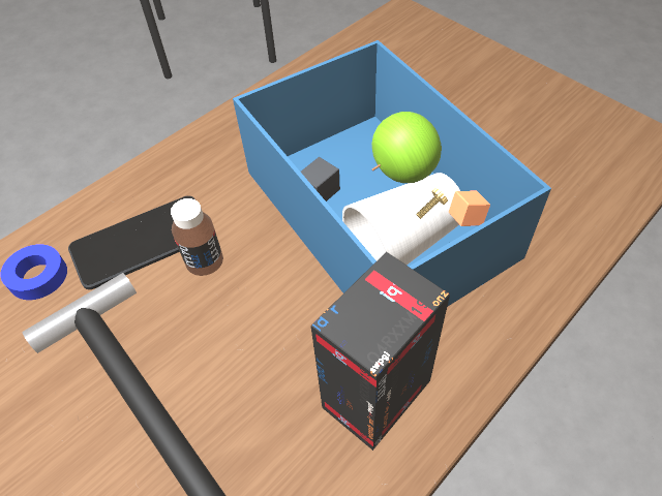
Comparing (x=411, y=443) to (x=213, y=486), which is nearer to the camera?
(x=213, y=486)

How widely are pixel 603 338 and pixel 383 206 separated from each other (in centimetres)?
111.9

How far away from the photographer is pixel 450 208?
622 millimetres

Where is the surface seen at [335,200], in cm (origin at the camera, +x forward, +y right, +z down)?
(73.0, 0.6, -5.8)

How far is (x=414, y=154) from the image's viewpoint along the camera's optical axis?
59.8 centimetres

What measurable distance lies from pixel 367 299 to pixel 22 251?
436 millimetres

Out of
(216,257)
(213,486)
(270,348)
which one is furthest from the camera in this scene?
(216,257)

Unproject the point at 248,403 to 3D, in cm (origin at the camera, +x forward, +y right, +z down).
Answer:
(58.2, -8.0, 15.2)

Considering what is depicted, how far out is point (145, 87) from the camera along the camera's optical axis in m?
2.142

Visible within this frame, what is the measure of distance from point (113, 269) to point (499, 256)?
1.395 ft

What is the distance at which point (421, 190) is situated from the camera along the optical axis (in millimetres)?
625

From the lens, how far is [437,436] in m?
0.552

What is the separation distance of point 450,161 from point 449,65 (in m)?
0.255

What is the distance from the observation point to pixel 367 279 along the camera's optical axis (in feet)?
1.525

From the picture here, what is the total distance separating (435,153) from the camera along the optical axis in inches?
23.98

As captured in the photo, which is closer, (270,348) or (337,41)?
(270,348)

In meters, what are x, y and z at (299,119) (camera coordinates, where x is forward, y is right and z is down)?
(0.744, -0.039, -0.162)

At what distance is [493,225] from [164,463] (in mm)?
378

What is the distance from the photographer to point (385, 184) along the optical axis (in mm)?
743

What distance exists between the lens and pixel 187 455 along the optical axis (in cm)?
53.1

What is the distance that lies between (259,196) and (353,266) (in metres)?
0.214

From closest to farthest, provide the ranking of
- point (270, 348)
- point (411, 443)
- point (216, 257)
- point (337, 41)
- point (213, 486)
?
point (213, 486), point (411, 443), point (270, 348), point (216, 257), point (337, 41)
